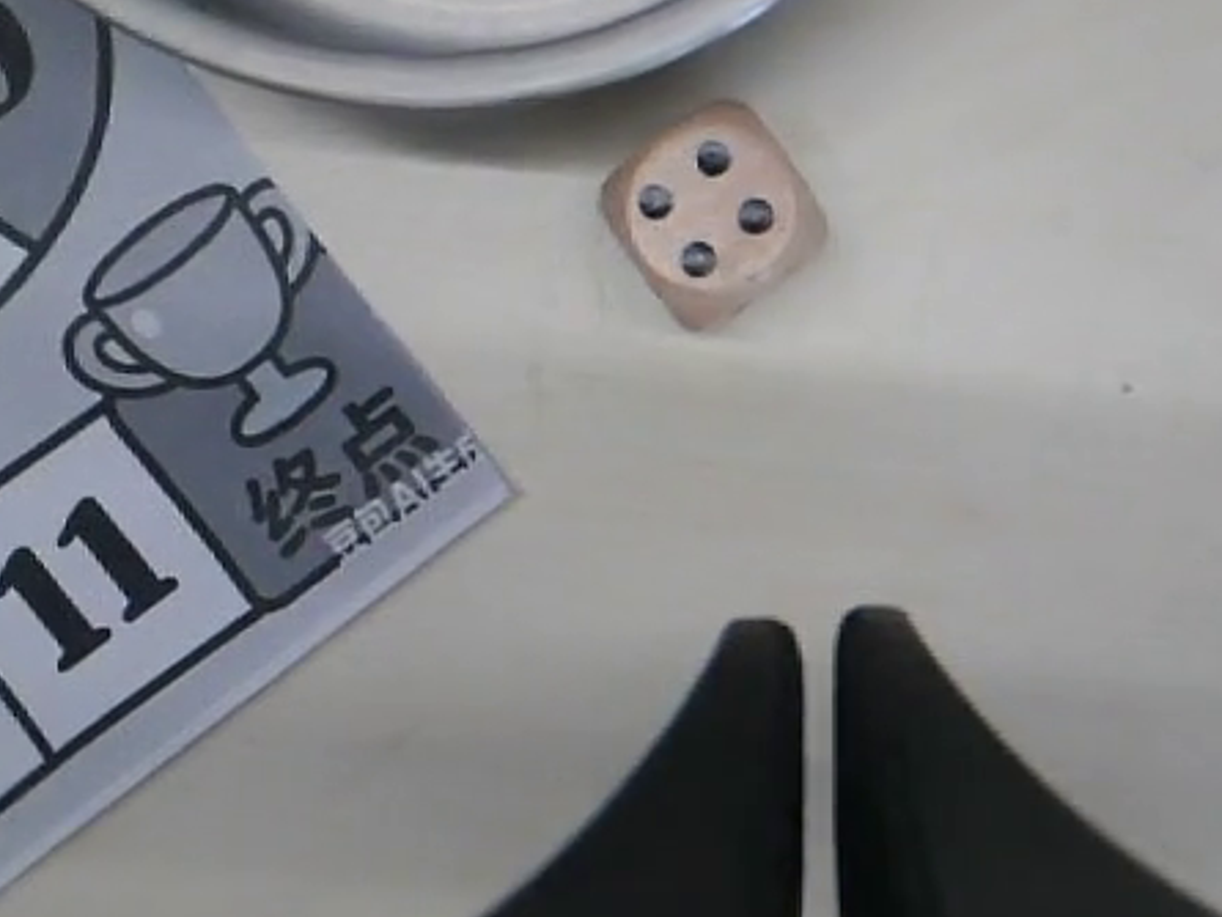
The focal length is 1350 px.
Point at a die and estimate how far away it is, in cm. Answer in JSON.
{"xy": [715, 212], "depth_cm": 21.4}
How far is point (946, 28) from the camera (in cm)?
24.4
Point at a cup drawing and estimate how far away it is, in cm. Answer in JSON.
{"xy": [190, 303], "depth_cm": 24.3}
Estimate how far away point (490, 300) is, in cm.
24.4
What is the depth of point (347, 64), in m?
0.198
